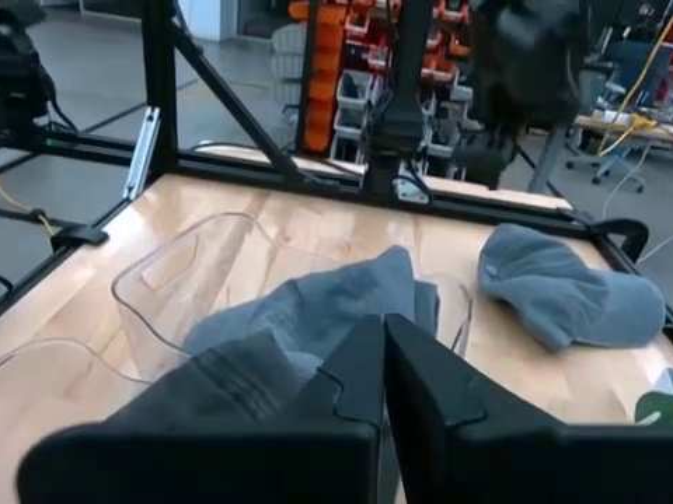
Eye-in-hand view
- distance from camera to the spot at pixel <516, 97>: 16 in
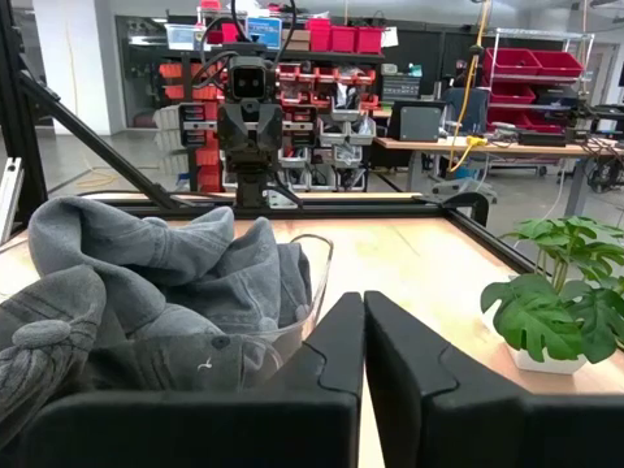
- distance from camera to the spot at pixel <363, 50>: 91 in
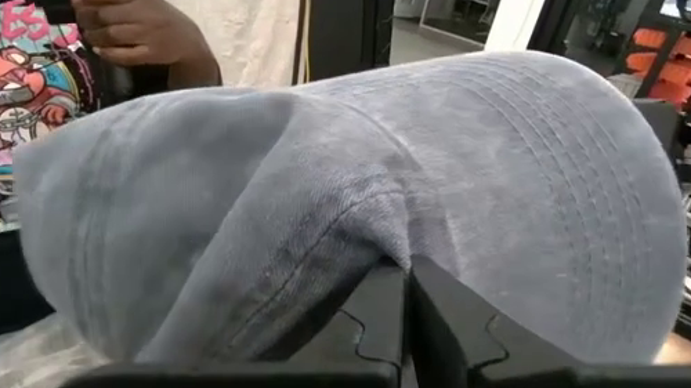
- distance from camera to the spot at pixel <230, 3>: 91 in
